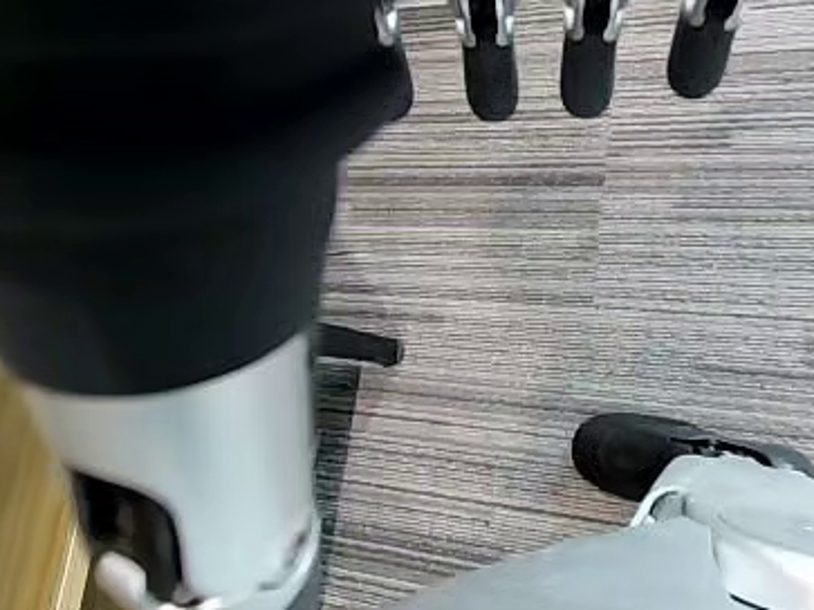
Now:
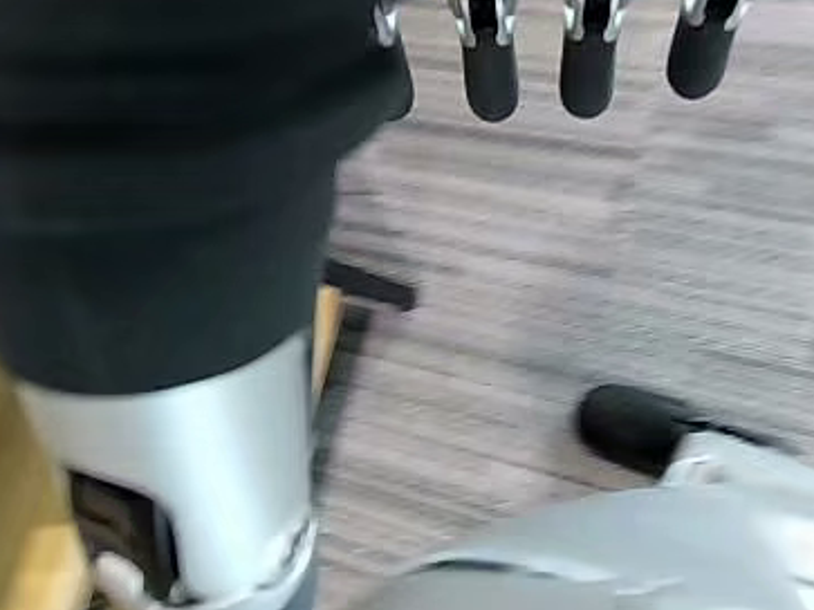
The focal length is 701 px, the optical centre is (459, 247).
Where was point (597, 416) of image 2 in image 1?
[592, 447]
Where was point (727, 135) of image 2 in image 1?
[690, 146]
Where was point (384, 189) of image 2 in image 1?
[360, 246]
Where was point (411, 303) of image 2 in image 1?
[396, 356]
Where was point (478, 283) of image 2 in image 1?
[461, 327]
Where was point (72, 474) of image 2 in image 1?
on the gripper
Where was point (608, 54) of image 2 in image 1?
on the gripper
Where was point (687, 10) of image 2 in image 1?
on the gripper
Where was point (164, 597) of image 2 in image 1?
on the gripper
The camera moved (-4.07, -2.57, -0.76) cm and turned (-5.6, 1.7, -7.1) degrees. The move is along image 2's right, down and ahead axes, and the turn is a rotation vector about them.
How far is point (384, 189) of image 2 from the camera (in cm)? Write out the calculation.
Same point in image 1: (360, 246)
Lens distortion: small
Corrected for the turn = (360, 246) rotated by (5.6, -1.7, 7.1) degrees = (343, 164)
Shift in x = 343 - 384 = -41 px
Pixels from centre = 343 - 459 = -116 px
Depth = (focal length * move right - pixels from centre * move ahead) / shift = (701 * (-4.07) - (-116) * (-0.76)) / (-41) = (-2853.07 - 88.16) / (-41) = -2941.23 / (-41) = 71.7 cm
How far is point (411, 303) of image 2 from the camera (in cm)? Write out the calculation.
Same point in image 1: (396, 356)
Lens distortion: small
Corrected for the turn = (396, 356) rotated by (5.6, -1.7, 7.1) degrees = (367, 277)
Shift in x = 367 - 411 = -44 px
Pixels from centre = 367 - 459 = -92 px
Depth = (focal length * move right - pixels from centre * move ahead) / shift = (701 * (-4.07) - (-92) * (-0.76)) / (-44) = (-2853.07 - 69.92) / (-44) = -2922.99 / (-44) = 66.4 cm
